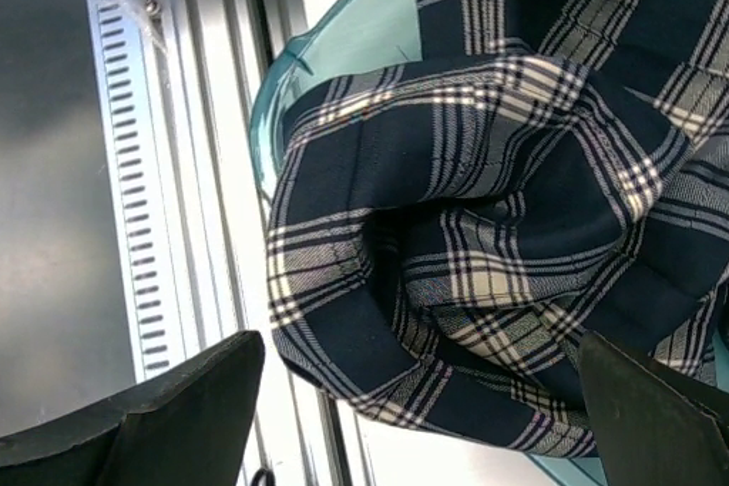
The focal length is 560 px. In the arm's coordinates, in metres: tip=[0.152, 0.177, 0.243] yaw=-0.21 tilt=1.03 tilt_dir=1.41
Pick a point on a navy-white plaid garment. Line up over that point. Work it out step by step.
Navy-white plaid garment: pixel (624, 148)
Where the gripper would land: (444, 352)
Error right in the picture: about 0.082 m
Error up in the picture: about 0.087 m
Picture right, in the arm's axes = (cos(yaw), sin(yaw)) = (cos(-0.21), sin(-0.21)) = (0.978, -0.208)
Picture up, in the arm's axes = (-sin(yaw), cos(yaw)) = (0.208, 0.978)
Move = error right * picture right + error up * picture up = 0.082 * (0.978, -0.208) + 0.087 * (0.208, 0.978) = (0.098, 0.068) m
New position = tip + move = (0.152, 0.177) + (0.098, 0.068) = (0.250, 0.245) m
Length of the move = sqrt(0.098^2 + 0.068^2) = 0.119 m
Already lined up (within 0.02 m)? 0.119 >= 0.02, so no
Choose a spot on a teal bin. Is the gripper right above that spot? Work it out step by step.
Teal bin: pixel (368, 32)
Where the gripper would land: (444, 352)
Error right in the picture: about -0.048 m
Error up in the picture: about 0.202 m
Picture right, in the arm's axes = (cos(yaw), sin(yaw)) = (cos(-0.21), sin(-0.21)) = (0.978, -0.208)
Picture up, in the arm's axes = (-sin(yaw), cos(yaw)) = (0.208, 0.978)
Move = error right * picture right + error up * picture up = -0.048 * (0.978, -0.208) + 0.202 * (0.208, 0.978) = (-0.005, 0.208) m
New position = tip + move = (0.152, 0.177) + (-0.005, 0.208) = (0.147, 0.385) m
Length of the move = sqrt((-0.005)^2 + 0.208^2) = 0.208 m
Lined up (within 0.02 m)? 0.208 >= 0.02, so no
